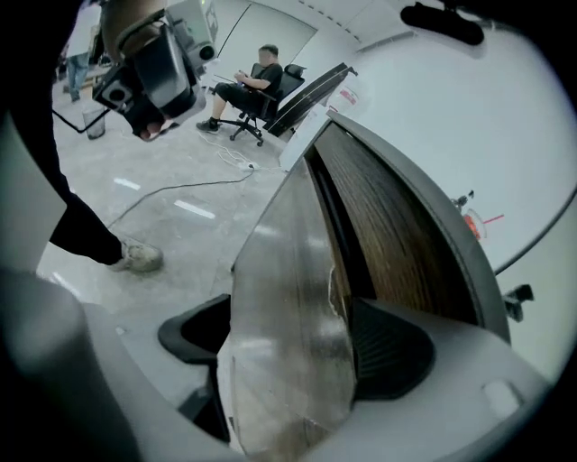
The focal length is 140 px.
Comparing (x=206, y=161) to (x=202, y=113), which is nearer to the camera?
(x=206, y=161)

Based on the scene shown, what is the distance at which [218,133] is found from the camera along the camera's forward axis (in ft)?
4.360

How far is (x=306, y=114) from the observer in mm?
1952

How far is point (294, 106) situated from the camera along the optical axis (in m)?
1.833

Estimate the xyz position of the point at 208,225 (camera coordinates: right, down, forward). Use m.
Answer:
(-0.494, -0.022, 0.767)

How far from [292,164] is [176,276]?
5.228 feet

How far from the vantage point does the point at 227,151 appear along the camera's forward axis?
125.2 cm

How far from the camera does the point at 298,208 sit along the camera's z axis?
15.2 cm

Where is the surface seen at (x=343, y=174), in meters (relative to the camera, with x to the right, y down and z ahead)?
(0.058, -0.057, 0.132)

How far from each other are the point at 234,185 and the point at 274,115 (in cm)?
107.8

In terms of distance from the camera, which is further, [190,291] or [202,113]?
[202,113]

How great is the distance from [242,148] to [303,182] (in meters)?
1.658

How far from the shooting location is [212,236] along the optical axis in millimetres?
745

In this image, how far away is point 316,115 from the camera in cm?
113.1

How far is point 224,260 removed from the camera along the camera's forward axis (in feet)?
2.356

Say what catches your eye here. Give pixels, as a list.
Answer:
- wood-grain cabinet (397, 226)
- glossy door (289, 297)
- office chair (289, 83)

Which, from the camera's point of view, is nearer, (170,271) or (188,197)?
(170,271)

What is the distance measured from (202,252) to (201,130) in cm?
145.6
